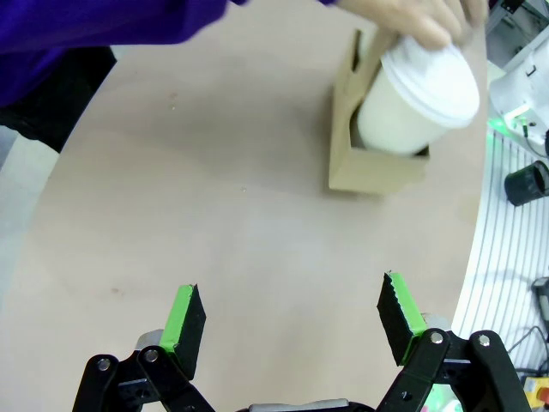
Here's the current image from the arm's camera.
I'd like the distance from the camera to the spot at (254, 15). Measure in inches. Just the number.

17.9

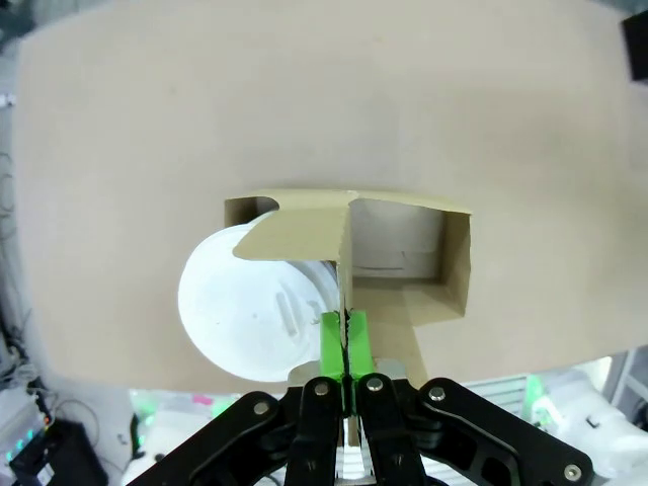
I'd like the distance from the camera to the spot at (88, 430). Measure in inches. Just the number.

65.0

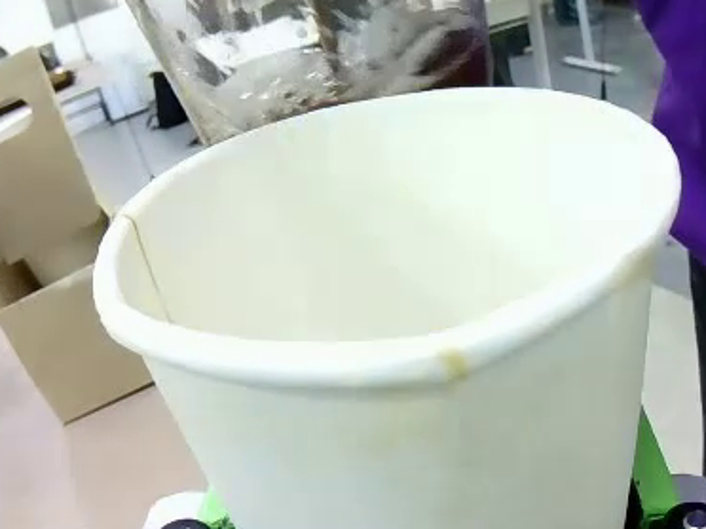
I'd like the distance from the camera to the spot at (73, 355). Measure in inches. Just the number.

16.2

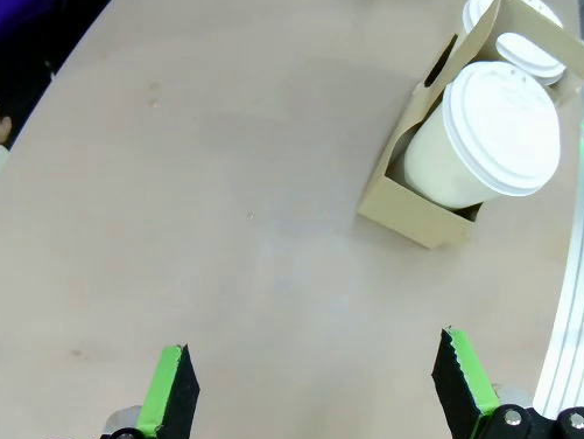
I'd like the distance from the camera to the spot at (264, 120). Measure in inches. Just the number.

16.3

